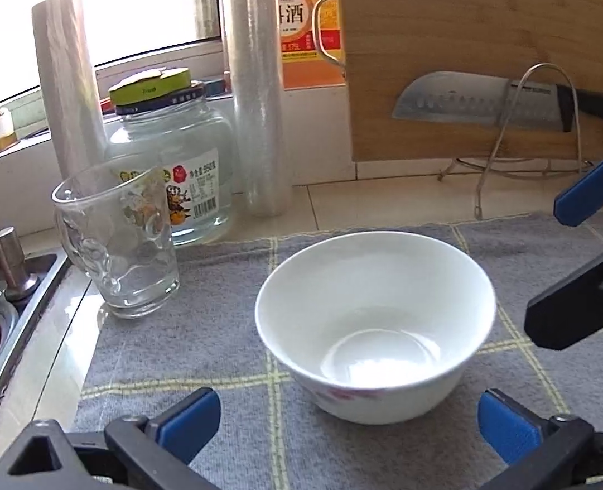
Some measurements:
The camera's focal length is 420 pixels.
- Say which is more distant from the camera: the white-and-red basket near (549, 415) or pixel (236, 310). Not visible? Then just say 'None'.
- None
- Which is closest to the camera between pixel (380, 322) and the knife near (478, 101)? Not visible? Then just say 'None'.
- Pixel (380, 322)
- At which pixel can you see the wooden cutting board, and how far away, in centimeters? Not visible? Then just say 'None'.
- (483, 42), 33 centimeters
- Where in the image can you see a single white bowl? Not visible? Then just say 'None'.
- (376, 327)
